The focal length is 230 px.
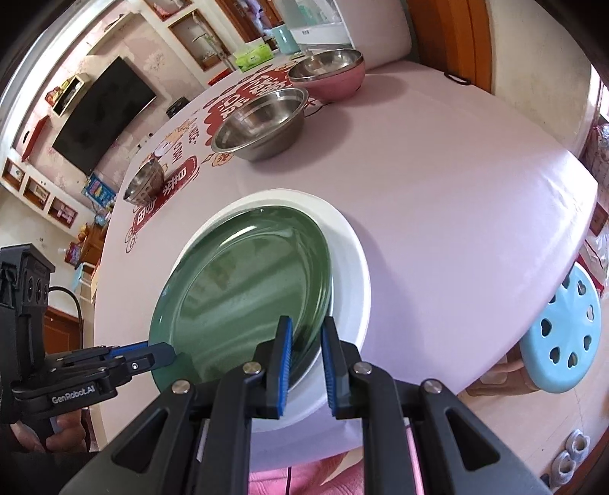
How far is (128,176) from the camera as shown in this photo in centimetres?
64.8

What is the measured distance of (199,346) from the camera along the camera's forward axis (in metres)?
0.154

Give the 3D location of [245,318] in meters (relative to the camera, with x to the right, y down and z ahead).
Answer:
(-0.040, 0.037, 0.149)

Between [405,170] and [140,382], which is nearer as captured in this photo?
[405,170]

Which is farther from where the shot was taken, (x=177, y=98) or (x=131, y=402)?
(x=177, y=98)

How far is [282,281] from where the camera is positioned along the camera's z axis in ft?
0.485

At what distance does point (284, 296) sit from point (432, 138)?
0.225 meters

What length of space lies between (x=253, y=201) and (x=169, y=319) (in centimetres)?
14.1

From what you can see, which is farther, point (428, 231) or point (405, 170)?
point (405, 170)

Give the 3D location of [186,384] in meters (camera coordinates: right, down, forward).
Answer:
(-0.039, 0.040, 0.062)

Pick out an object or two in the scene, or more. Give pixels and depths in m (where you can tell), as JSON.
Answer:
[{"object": "large steel bowl", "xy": [263, 122], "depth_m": 0.299}, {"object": "blue stool", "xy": [560, 335]}, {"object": "small steel bowl", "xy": [146, 181], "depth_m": 0.353}, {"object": "larger white plate", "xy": [353, 274], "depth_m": 0.157}, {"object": "green plate", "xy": [247, 289], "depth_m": 0.159}, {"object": "pink bowl", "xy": [327, 72]}]

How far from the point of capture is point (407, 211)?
181 millimetres

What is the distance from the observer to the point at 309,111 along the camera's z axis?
12.06 inches

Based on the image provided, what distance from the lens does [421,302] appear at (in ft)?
0.489

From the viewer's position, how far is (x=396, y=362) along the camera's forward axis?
0.140 meters

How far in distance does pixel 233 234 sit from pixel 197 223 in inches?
5.30

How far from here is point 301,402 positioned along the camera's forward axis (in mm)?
128

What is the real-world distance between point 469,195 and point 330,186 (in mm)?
136
